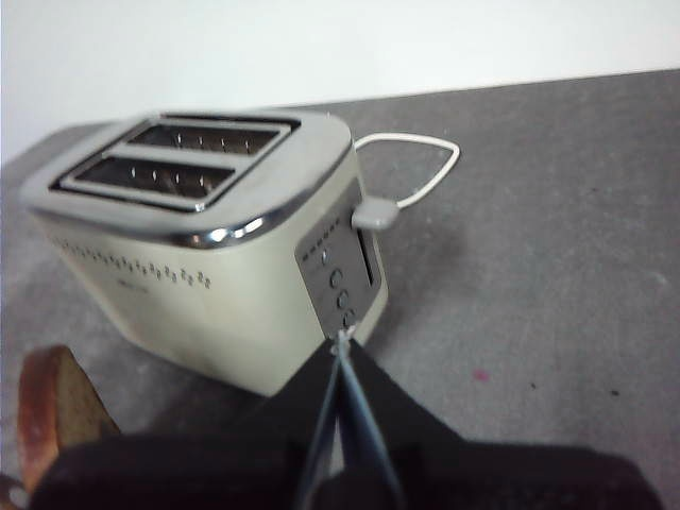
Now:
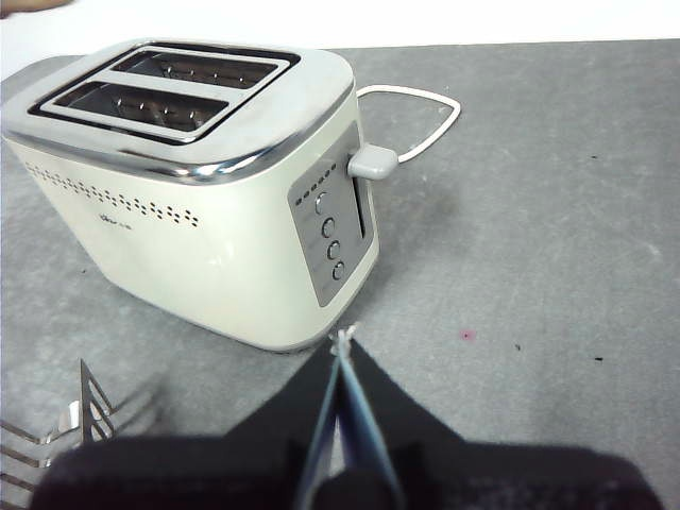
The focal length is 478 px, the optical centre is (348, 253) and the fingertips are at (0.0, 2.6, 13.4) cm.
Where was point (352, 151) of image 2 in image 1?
[354, 205]
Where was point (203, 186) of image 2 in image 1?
[214, 249]
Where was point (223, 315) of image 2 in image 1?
[236, 368]
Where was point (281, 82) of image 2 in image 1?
[283, 147]
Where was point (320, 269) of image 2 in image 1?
[330, 319]
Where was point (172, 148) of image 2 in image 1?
[183, 216]
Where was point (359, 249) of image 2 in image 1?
[368, 296]
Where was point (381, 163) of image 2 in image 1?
[383, 214]
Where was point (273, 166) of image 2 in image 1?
[279, 226]
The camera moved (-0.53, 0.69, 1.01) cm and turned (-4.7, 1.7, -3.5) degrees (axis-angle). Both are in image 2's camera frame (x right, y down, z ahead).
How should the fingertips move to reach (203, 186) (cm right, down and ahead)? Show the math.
Match in image 1: (214, 249)
Lens distortion: small
With the camera's turn undone = (214, 249) rotated by (4.7, -1.7, 3.5) degrees = (200, 201)
Disparity in y = 201 − 186 = 15 px
Pixels from centre = 201 − 253 = -52 px
Depth = (focal length × move down − pixels from centre × move ahead) ÷ disparity = (478 × 0.69 − (-52) × 1.01) ÷ 15 = (329.82 − (-52.52)) ÷ 15 = 382.34 ÷ 15 = 25.5 cm
Right of the camera = (x − centre x) × depth ÷ focal length = (203 − 348) × 25.5 ÷ 478 = -7.7 cm
Down from the camera = (y − centre y) × depth ÷ focal length = (186 − 253) × 25.5 ÷ 478 = -3.6 cm
Offset = (right, down, depth) − fingertips = (-7.7, -3.6, 25.5) − (0.0, 2.6, 13.4) = (-7.7, -6.2, 12.1) cm
Between the fingers? no
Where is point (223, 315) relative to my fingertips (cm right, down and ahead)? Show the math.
Match in image 1: (236, 368)
Lens distortion: small
With the camera's turn undone = (236, 368) rotated by (4.7, -1.7, 3.5) degrees = (217, 321)
Disparity in x = 217 − 223 = -6 px, too small to triangulate
Estimated depth ≈ 33.9 cm
Right of the camera = (x − centre x) × depth ÷ focal length = (223 − 348) × 33.9 ÷ 478 = -8.9 cm
Down from the camera = (y − centre y) × depth ÷ focal length = (315 − 253) × 33.9 ÷ 478 = 4.4 cm
Offset = (right, down, depth) − fingertips = (-8.9, 4.4, 33.9) − (0.0, 2.6, 13.4) = (-8.9, 1.8, 20.5) cm
Between the fingers? no
